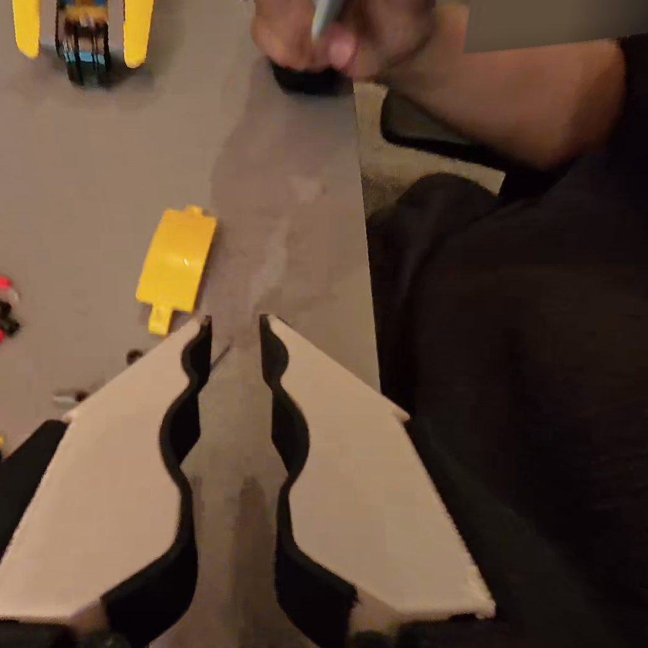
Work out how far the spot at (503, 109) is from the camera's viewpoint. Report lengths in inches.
The depth is 14.1 inches.
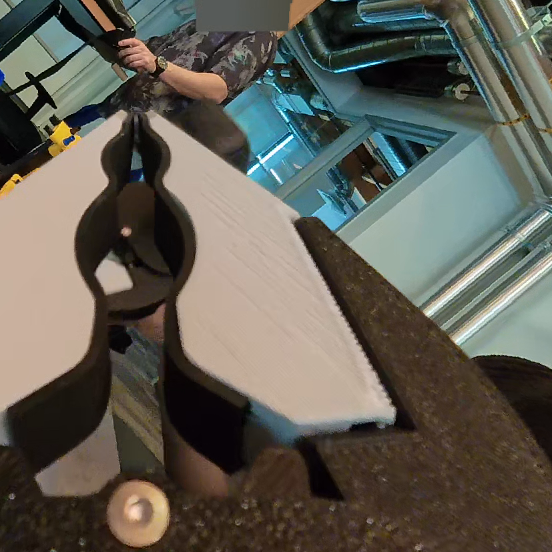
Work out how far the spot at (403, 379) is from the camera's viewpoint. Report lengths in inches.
The depth is 3.1 inches.
